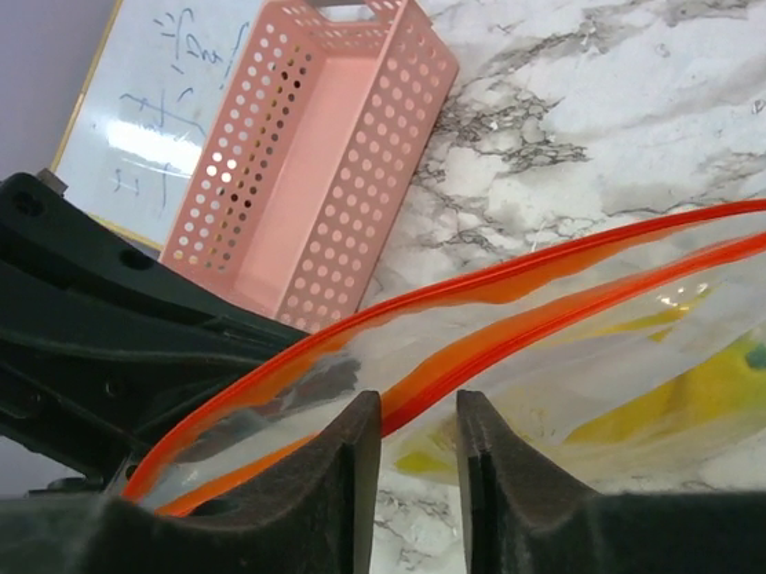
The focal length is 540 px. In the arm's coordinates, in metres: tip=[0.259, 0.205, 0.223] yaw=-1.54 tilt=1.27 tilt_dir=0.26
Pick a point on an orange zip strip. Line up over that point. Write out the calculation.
Orange zip strip: pixel (283, 372)
Spot straight below the gripper: (418, 399)
Offset right in the image ≈ -0.035 m
Offset up in the image ≈ 0.009 m
Image right, in the arm's axes = (cos(yaw), sin(yaw)) = (cos(-1.54), sin(-1.54)) = (0.031, -1.000)
Image up, in the arm's axes = (-sin(yaw), cos(yaw)) = (1.000, 0.031)
Move = offset right · image right + offset up · image up = -0.035 · (0.031, -1.000) + 0.009 · (1.000, 0.031) = (0.008, 0.035) m
New position = tip + move = (0.259, 0.205) + (0.008, 0.035) = (0.267, 0.240) m
Length of the move = √(0.008² + 0.035²) = 0.036 m
Already lined up (within 0.02 m)? 0.036 ≥ 0.02, so no
